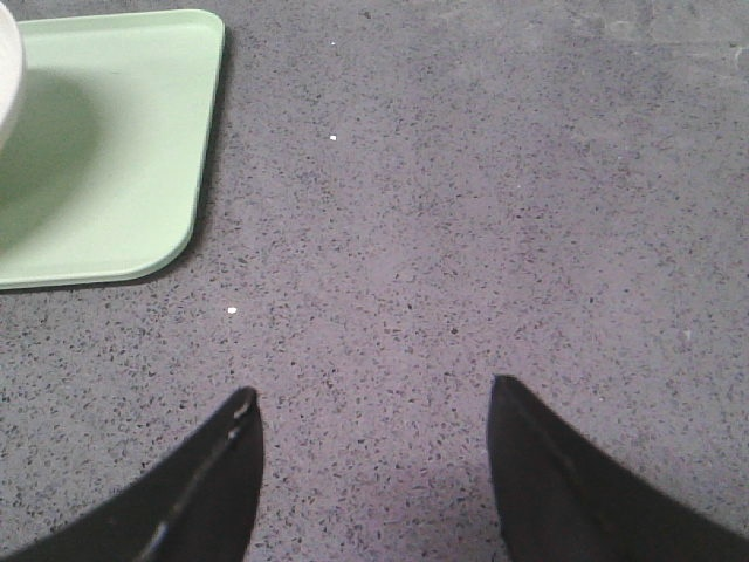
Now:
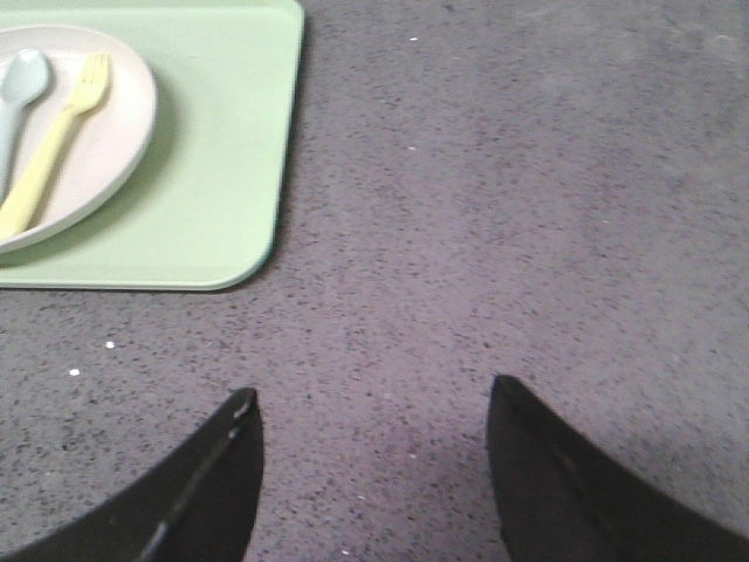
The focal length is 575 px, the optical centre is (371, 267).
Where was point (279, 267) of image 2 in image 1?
[201, 254]
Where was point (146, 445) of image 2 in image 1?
[61, 436]
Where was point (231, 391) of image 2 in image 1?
[151, 375]
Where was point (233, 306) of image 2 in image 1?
[154, 294]
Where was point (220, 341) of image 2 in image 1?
[140, 328]
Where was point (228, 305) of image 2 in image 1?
[149, 294]
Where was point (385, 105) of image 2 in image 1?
[306, 102]
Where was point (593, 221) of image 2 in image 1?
[509, 188]
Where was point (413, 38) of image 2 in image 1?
[332, 42]
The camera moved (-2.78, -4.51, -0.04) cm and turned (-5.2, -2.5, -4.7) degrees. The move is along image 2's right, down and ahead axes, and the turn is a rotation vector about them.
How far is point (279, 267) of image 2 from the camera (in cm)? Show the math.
Match in image 1: (201, 254)
Lens distortion: small
Without the rotation = (201, 254) rotated by (5.2, 2.5, 4.7) degrees = (231, 189)
Parallax in y = 189 - 267 = -78 px
Pixels from centre = 189 - 267 = -78 px
Depth = (focal length · move down - pixels from centre · move ahead) / parallax = (575 · (-4.51) - (-78) · (-0.04)) / (-78) = (-2593.25 - 3.12) / (-78) = -2596.37 / (-78) = 33.3 cm
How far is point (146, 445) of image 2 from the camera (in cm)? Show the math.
Match in image 1: (61, 436)
Lens distortion: small
Without the rotation = (61, 436) rotated by (5.2, 2.5, 4.7) degrees = (88, 354)
Parallax in y = 354 - 445 = -91 px
Pixels from centre = 354 - 267 = 87 px
Depth = (focal length · move down - pixels from centre · move ahead) / parallax = (575 · (-4.51) - 87 · (-0.04)) / (-91) = (-2593.25 - (-3.48)) / (-91) = -2589.77 / (-91) = 28.5 cm
